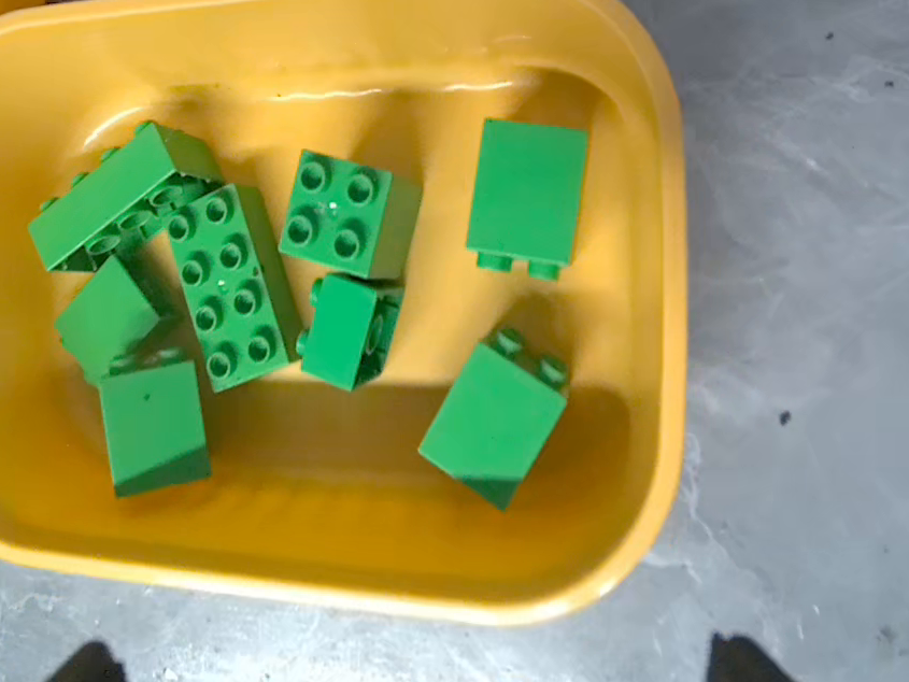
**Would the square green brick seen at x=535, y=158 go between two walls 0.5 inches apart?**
no

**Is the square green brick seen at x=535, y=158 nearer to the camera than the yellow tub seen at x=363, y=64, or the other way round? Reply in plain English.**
The square green brick sits closer.

